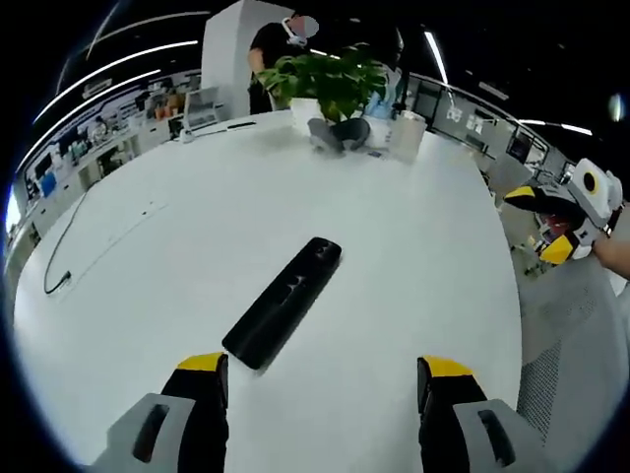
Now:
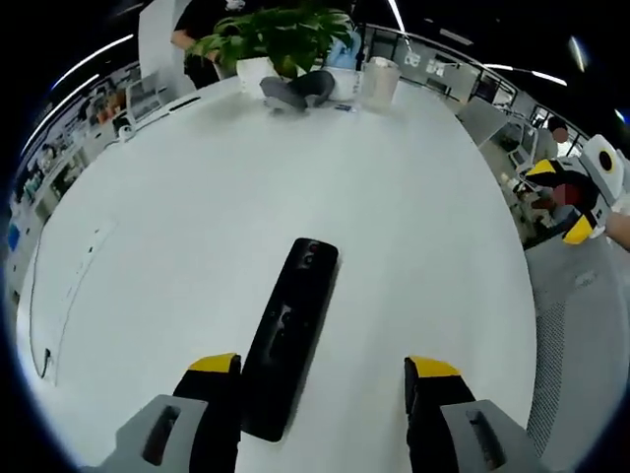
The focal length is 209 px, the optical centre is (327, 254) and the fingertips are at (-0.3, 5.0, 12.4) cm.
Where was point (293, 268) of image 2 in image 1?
[308, 255]
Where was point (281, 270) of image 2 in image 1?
[295, 255]
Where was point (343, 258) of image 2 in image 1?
[344, 257]
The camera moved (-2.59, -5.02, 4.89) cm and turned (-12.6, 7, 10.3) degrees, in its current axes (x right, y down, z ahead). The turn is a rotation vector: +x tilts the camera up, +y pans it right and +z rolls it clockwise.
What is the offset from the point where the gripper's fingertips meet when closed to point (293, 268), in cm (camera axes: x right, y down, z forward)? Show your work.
Match in image 1: (308, 255)
Lens distortion: small
Without the rotation = (308, 255) rotated by (12.6, -7, -10.3) degrees = (277, 214)
Disparity in y = 214 - 268 = -54 px
Pixels from centre = 214 - 254 = -40 px
Depth = (focal length * move down - pixels from centre * move ahead) / disparity = (209 * (-5.02) - (-40) * 4.89) / (-54) = (-1049.18 - (-195.6)) / (-54) = -853.58 / (-54) = 15.8 cm
Right of the camera = (x - centre x) * depth / focal length = (293 - 327) * 15.8 / 209 = -2.6 cm
Down from the camera = (y - centre y) * depth / focal length = (268 - 254) * 15.8 / 209 = 1.1 cm
From the fingertips = (right, down, depth) - fingertips = (-2.6, 1.1, 15.8) - (-0.3, 5.0, 12.4) = (-2.3, -3.9, 3.4) cm
Would closing now pinch that exact spot? no
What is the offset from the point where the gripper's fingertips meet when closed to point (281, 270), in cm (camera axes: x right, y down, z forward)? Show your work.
Match in image 1: (295, 255)
Lens distortion: small
Without the rotation = (295, 255) rotated by (12.6, -7, -10.3) degrees = (264, 216)
Disparity in y = 216 - 270 = -54 px
Pixels from centre = 216 - 254 = -38 px
Depth = (focal length * move down - pixels from centre * move ahead) / disparity = (209 * (-5.02) - (-38) * 4.89) / (-54) = (-1049.18 - (-185.82)) / (-54) = -863.36 / (-54) = 16.0 cm
Right of the camera = (x - centre x) * depth / focal length = (281 - 327) * 16.0 / 209 = -3.5 cm
Down from the camera = (y - centre y) * depth / focal length = (270 - 254) * 16.0 / 209 = 1.2 cm
From the fingertips = (right, down, depth) - fingertips = (-3.5, 1.2, 16.0) - (-0.3, 5.0, 12.4) = (-3.2, -3.8, 3.6) cm
Would closing now pinch that exact spot? no
